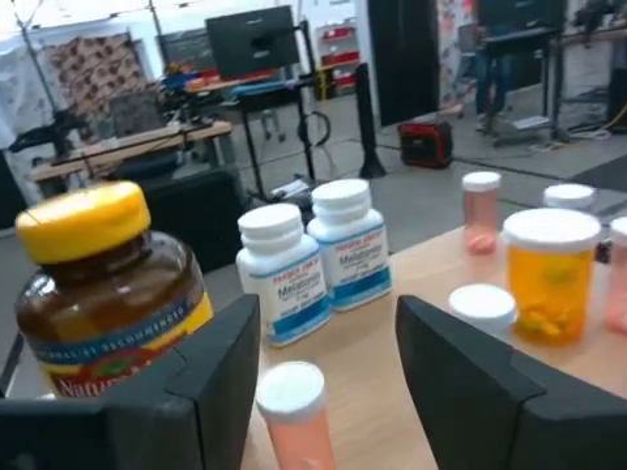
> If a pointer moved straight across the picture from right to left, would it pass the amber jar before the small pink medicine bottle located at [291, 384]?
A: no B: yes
A
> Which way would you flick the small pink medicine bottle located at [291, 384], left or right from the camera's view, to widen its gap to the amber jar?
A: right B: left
A
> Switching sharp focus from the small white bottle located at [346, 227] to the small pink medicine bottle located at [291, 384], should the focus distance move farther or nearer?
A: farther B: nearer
B
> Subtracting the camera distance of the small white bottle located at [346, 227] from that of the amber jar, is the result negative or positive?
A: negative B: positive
A
